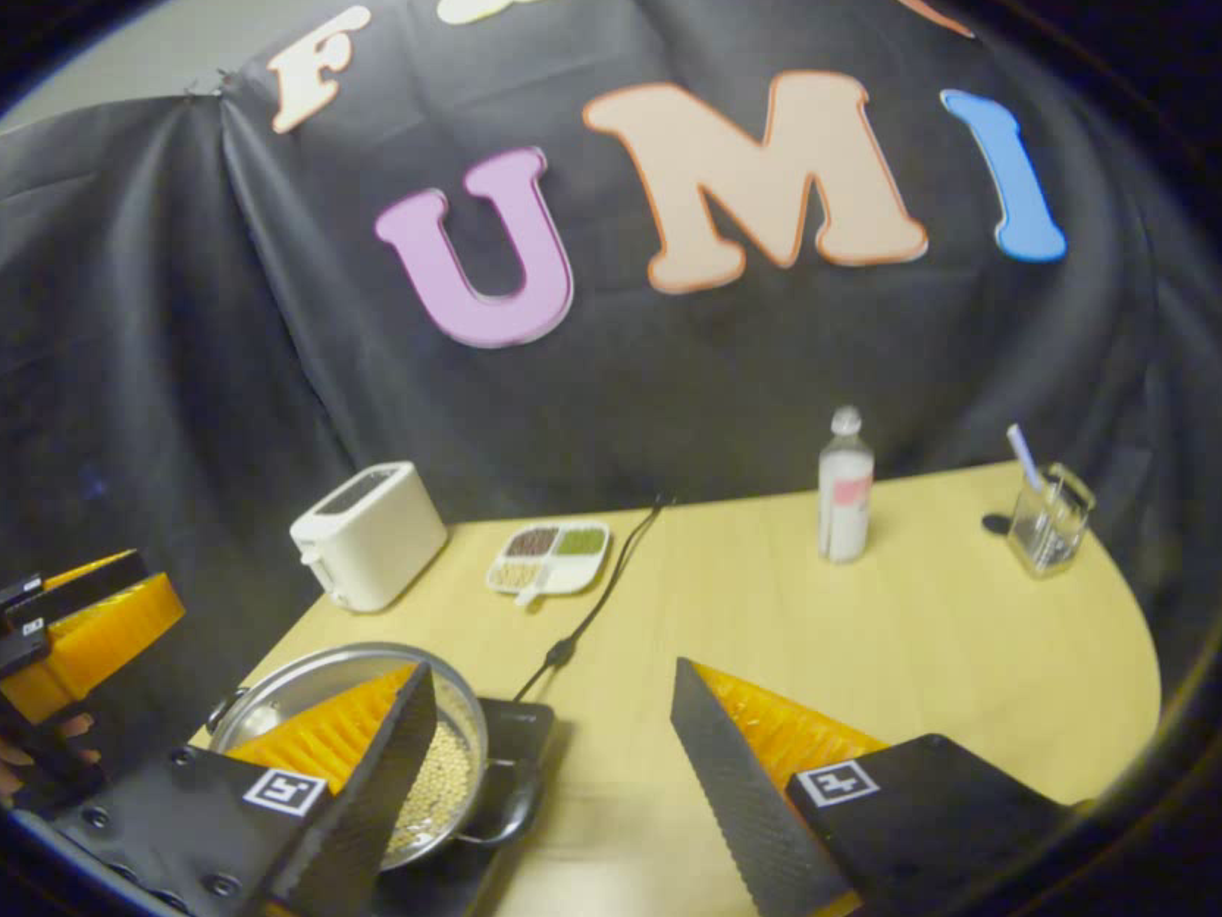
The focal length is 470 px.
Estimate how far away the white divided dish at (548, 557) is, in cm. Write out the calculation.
True size ≈ 17.0 cm
Opposite edges: (485, 575), (609, 546)
Size in pixels = √((609 − 485)² + (575 − 546)²) = 127 px
Depth = focal length × true size / size in pixels = 470 × 17.0 / 127 = 62.9 cm
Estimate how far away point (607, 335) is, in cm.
60.2
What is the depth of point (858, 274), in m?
0.45
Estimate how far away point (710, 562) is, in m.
0.55
